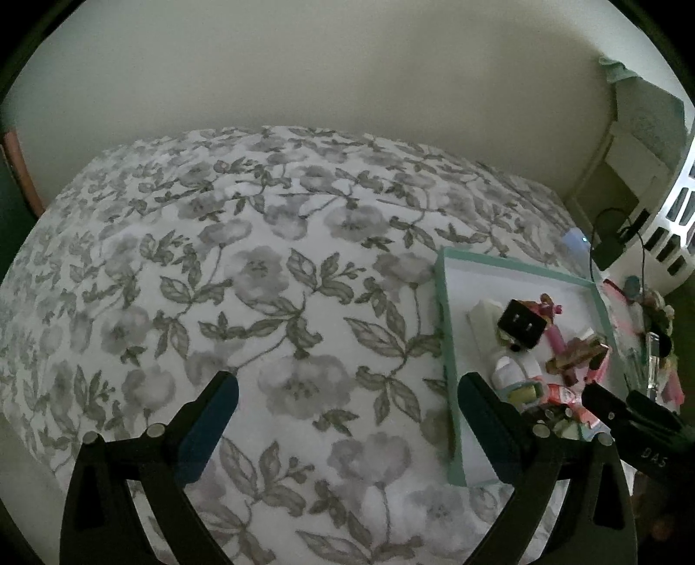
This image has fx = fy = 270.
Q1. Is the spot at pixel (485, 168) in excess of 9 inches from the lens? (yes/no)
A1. Yes.

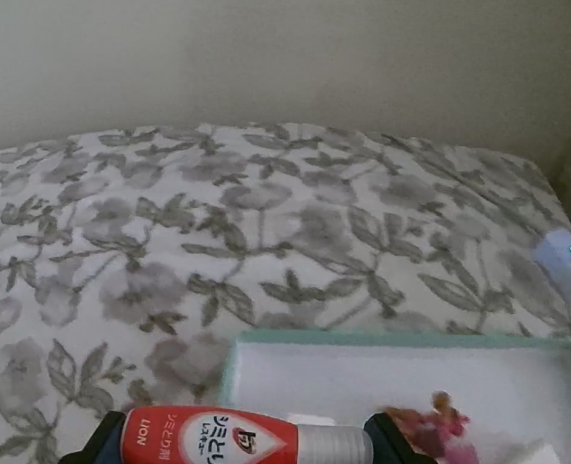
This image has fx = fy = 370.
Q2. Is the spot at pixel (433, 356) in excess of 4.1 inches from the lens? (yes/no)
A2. Yes.

